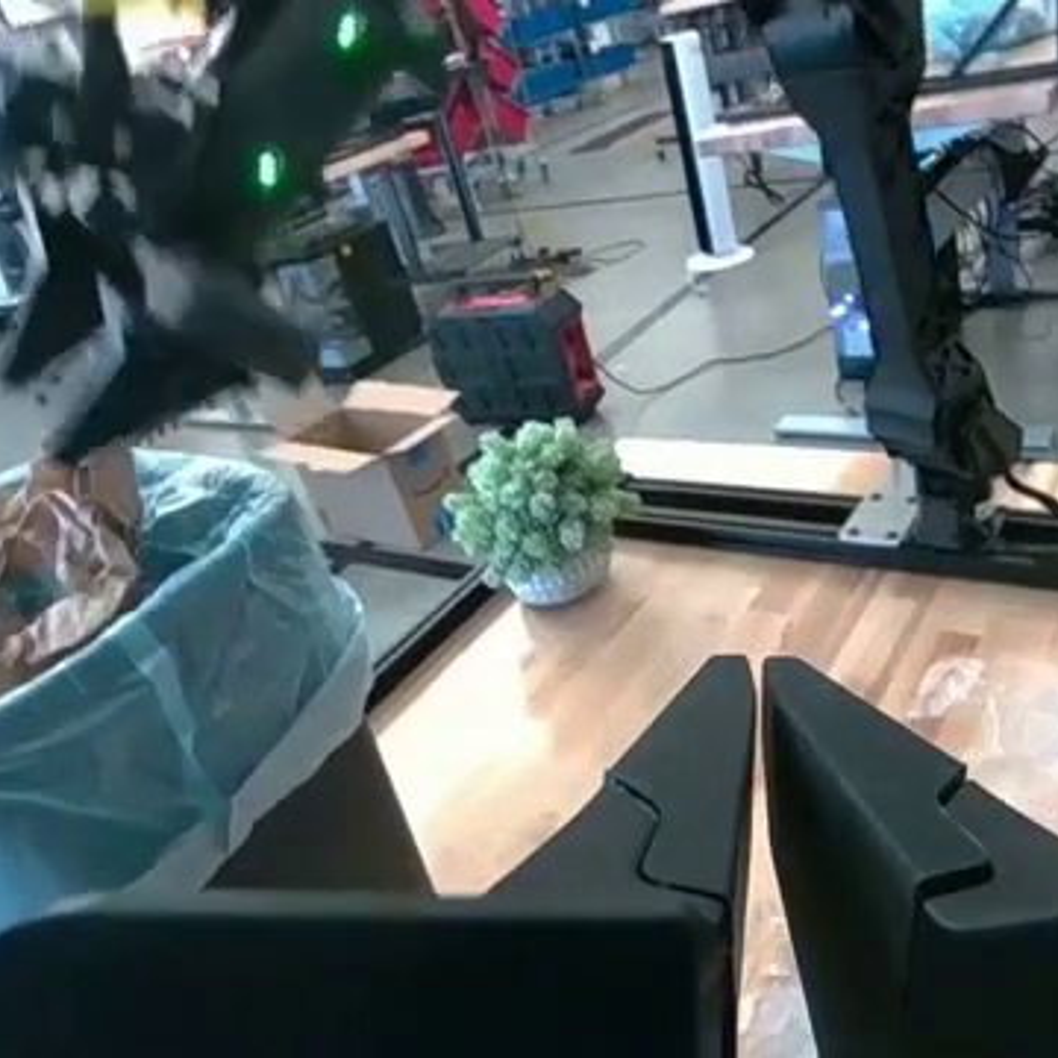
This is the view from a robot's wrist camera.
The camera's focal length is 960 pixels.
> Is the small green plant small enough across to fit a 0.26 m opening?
Yes.
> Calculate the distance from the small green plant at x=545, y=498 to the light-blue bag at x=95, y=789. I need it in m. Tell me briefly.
Around 0.436 m, point to point.
